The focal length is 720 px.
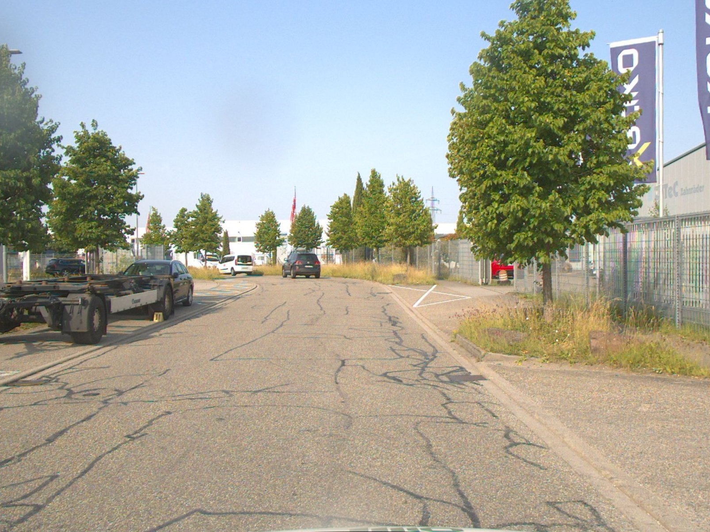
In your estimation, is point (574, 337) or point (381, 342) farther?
point (381, 342)

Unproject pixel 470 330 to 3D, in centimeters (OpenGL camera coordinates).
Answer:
(204, -108, -1263)

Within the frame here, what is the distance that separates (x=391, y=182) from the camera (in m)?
37.5

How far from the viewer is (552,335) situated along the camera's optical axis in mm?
11092

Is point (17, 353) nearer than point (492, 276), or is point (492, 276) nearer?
point (17, 353)

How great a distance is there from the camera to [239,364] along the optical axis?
10993 millimetres

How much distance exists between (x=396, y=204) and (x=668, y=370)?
29.9 m

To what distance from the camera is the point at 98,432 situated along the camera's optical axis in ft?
22.1

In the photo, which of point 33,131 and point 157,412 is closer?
point 157,412

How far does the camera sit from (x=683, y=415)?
22.1 feet

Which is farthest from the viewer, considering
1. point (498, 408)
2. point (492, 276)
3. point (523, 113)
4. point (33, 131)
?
point (492, 276)

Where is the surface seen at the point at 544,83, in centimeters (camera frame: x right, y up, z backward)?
(283, 260, -1064)

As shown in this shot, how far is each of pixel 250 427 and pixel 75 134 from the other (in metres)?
19.4

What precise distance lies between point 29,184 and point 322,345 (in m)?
8.45

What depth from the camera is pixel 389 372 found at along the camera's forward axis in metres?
9.97

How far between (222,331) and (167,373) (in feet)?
19.1

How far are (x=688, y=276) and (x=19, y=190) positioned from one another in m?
14.6

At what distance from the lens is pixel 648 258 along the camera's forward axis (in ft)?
49.7

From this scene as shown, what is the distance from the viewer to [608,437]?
6.20 meters

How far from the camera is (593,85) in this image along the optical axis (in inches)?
442

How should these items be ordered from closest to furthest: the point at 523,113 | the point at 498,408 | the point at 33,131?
the point at 498,408
the point at 523,113
the point at 33,131

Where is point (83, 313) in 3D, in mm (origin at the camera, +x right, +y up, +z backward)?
(-5006, -836, -13294)

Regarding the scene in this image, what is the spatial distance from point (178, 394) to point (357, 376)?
2.42 metres
